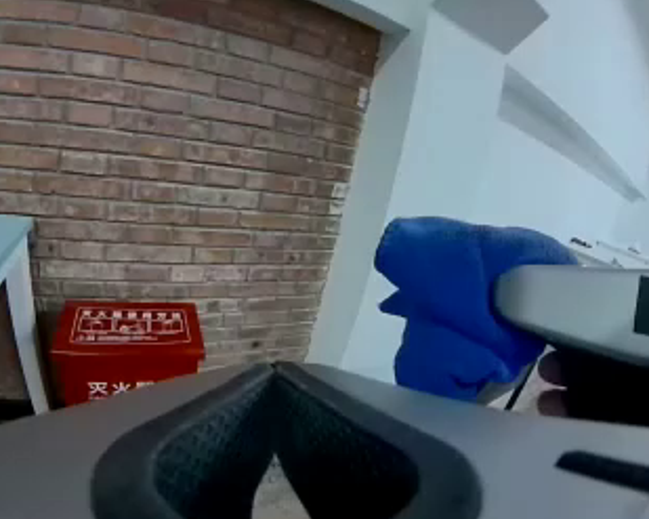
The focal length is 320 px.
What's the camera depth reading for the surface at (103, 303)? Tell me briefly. Roughly 0.732 m.
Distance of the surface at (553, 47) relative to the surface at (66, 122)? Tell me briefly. approx 1.810 m
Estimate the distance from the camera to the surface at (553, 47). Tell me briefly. Estimated at 1.076 m.
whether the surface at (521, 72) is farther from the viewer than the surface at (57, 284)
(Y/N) Y.
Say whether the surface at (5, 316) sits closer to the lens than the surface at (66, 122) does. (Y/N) N.
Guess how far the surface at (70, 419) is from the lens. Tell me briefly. Close to 0.060 m.
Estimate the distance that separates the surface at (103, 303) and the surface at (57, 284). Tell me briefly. I get 0.149 m.
